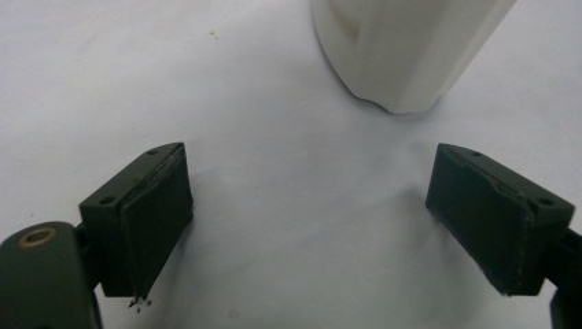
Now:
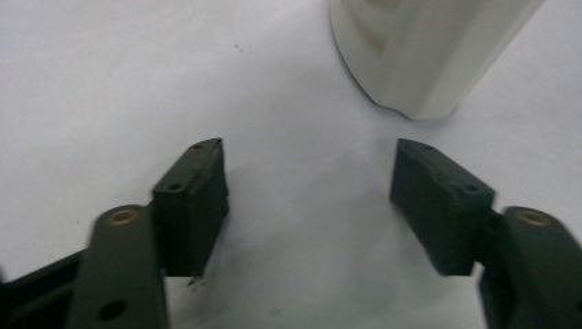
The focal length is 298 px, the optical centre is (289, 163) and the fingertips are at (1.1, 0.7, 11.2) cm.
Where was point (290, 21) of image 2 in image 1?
[270, 8]
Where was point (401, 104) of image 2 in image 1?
[380, 96]
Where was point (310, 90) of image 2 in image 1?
[287, 81]
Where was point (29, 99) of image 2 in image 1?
out of view
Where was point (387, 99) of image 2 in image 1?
[365, 90]
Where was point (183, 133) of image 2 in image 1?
[150, 124]
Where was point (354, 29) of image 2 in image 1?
[331, 16]
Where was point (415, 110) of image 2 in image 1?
[394, 102]
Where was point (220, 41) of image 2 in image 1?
[195, 28]
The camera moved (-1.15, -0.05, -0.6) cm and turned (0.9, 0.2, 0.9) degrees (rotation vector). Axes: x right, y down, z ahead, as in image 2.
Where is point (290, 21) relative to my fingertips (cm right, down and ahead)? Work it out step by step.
Same point in image 1: (270, 8)
Lens distortion: small
Without the rotation = (270, 8) rotated by (-0.9, -0.2, -0.9) degrees = (267, 14)
Shift in x = 267 - 290 = -23 px
Pixels from centre = 267 - 289 = -22 px
Depth = (focal length * move right - pixels from centre * move ahead) / shift = (298 * (-1.15) - (-22) * (-0.6)) / (-23) = (-342.7 - 13.2) / (-23) = -355.9 / (-23) = 15.5 cm
Right of the camera = (x - centre x) * depth / focal length = (290 - 289) * 15.5 / 298 = 0.1 cm
Down from the camera = (y - centre y) * depth / focal length = (21 - 163) * 15.5 / 298 = -7.4 cm
Offset = (right, down, depth) - fingertips = (0.1, -7.4, 15.5) - (1.1, 0.7, 11.2) = (-1.0, -8.1, 4.3) cm
Would closing now pinch that exact spot? no
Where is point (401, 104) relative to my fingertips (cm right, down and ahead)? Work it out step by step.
Same point in image 1: (380, 96)
Lens distortion: small
Without the rotation = (380, 96) rotated by (-0.9, -0.2, -0.9) degrees = (378, 100)
Shift in x = 378 - 401 = -23 px
Pixels from centre = 378 - 289 = 89 px
Depth = (focal length * move right - pixels from centre * move ahead) / shift = (298 * (-1.15) - 89 * (-0.6)) / (-23) = (-342.7 - (-53.4)) / (-23) = -289.3 / (-23) = 12.6 cm
Right of the camera = (x - centre x) * depth / focal length = (401 - 289) * 12.6 / 298 = 4.7 cm
Down from the camera = (y - centre y) * depth / focal length = (104 - 163) * 12.6 / 298 = -2.5 cm
Offset = (right, down, depth) - fingertips = (4.7, -2.5, 12.6) - (1.1, 0.7, 11.2) = (3.6, -3.2, 1.4) cm
Would closing now pinch that exact spot? no
